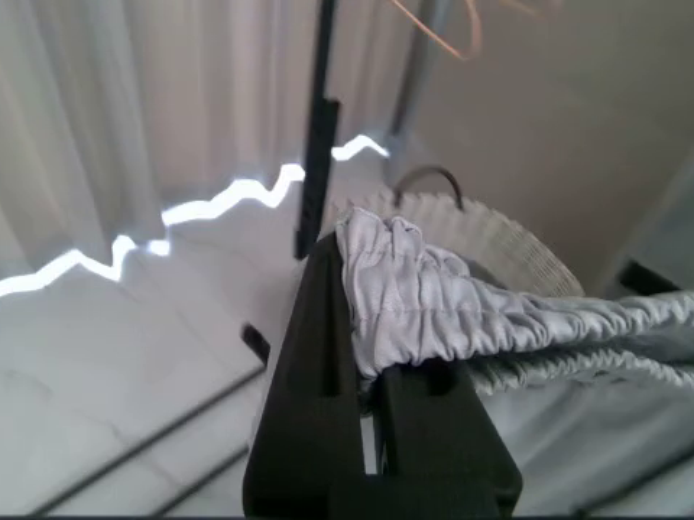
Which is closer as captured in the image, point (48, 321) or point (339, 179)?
point (48, 321)

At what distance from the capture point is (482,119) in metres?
1.48

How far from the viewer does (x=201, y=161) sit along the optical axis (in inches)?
55.89

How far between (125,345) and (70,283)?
0.28 m

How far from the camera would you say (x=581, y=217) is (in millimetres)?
1376

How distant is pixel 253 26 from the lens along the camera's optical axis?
124.8cm

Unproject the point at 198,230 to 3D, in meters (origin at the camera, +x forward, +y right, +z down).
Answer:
(1.472, -0.475, -0.095)

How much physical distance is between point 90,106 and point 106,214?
30.1 centimetres

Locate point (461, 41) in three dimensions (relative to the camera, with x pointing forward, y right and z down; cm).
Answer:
(144.4, 34.4, -66.2)

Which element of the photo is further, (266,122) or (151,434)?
(266,122)

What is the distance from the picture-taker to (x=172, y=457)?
3.213 ft

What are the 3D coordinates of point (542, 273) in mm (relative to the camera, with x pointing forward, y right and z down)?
(948, 381, 27)

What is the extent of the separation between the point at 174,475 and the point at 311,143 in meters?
0.75

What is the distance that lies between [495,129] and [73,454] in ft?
4.61

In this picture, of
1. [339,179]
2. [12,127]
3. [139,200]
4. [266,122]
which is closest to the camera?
[12,127]

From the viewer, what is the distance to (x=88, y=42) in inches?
38.08

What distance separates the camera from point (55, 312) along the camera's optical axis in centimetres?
117.4

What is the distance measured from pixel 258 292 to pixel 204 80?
0.60 meters

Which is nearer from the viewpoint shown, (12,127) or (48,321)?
(12,127)

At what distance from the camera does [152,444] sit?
99.0 cm

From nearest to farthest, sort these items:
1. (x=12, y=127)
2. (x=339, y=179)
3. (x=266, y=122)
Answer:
1. (x=12, y=127)
2. (x=266, y=122)
3. (x=339, y=179)

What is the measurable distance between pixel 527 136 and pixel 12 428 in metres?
1.51

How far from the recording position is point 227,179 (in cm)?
155.5
